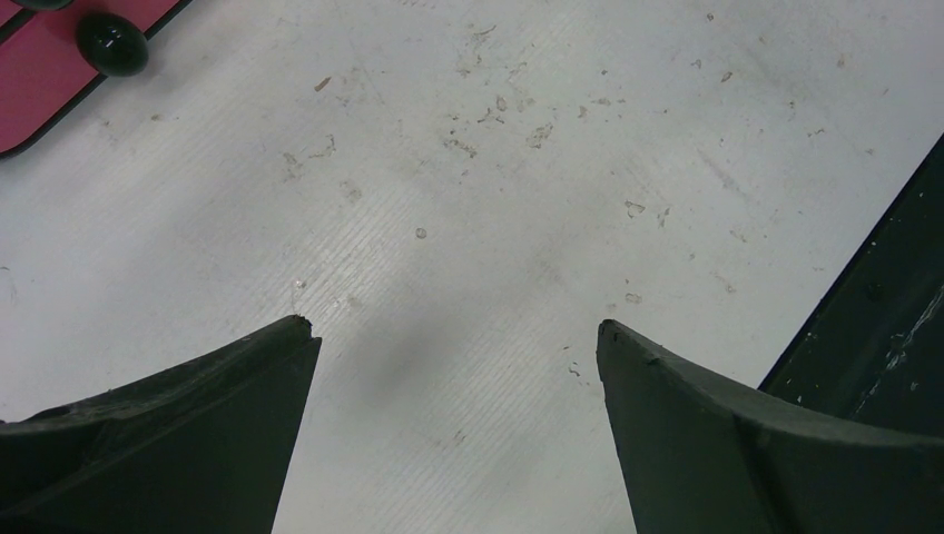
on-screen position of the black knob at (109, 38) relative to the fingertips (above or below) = above
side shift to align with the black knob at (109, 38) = left 18 cm
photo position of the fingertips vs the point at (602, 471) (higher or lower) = higher
